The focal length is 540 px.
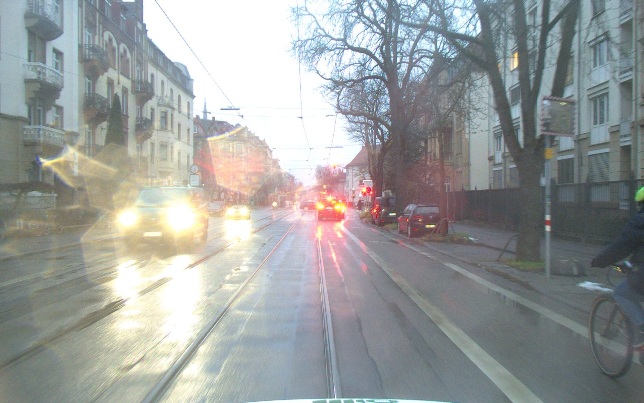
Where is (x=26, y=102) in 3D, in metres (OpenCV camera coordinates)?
(-17.30, -5.26, 31.16)

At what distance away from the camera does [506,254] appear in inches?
627

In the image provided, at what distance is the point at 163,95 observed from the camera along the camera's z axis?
60886 mm

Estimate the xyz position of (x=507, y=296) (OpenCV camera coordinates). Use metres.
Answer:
(3.02, 1.57, 9.08)

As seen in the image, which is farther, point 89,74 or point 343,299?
point 89,74

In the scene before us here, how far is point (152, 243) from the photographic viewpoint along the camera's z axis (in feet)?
54.8

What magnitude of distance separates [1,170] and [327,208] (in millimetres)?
22199

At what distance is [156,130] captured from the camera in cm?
5750

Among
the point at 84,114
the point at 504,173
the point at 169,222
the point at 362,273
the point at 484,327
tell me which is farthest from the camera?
the point at 504,173

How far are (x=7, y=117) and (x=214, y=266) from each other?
23.6 metres

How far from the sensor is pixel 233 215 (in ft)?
148

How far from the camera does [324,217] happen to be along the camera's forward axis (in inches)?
1711

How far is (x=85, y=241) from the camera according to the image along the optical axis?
64.1 ft

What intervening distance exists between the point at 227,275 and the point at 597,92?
25.3 metres

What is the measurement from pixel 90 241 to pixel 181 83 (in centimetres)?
5294

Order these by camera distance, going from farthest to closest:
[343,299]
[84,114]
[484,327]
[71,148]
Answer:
[84,114] → [71,148] → [343,299] → [484,327]

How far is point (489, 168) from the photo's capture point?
54073 millimetres

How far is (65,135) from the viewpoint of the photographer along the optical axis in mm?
33873

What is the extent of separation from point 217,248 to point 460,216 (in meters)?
20.8

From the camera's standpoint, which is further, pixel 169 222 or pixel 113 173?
pixel 113 173

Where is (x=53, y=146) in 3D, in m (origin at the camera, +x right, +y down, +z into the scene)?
(-16.22, -2.89, 32.13)

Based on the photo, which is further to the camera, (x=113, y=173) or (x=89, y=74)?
(x=89, y=74)

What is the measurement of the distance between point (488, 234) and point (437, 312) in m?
16.3
